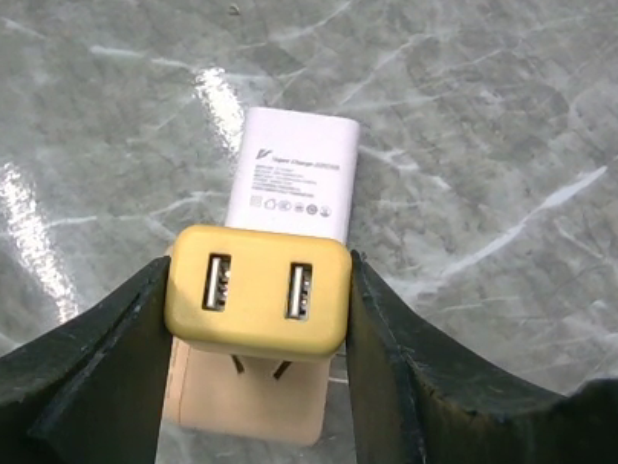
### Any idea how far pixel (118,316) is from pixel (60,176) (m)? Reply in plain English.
0.171m

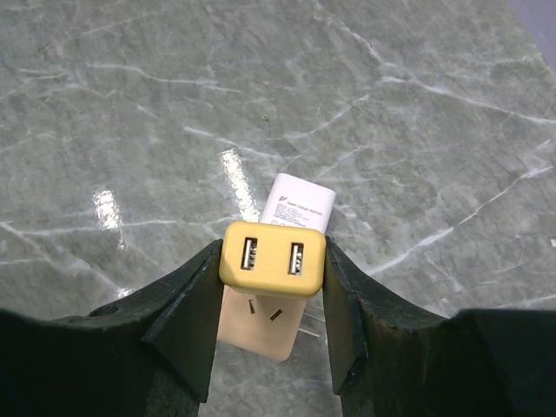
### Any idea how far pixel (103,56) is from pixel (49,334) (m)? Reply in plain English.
0.316m

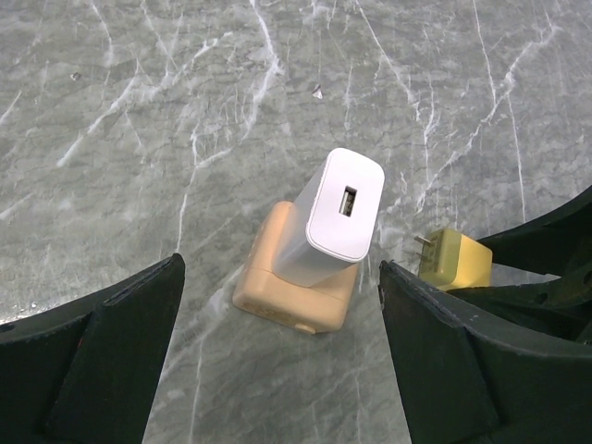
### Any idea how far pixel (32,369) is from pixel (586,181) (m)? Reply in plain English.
0.472m

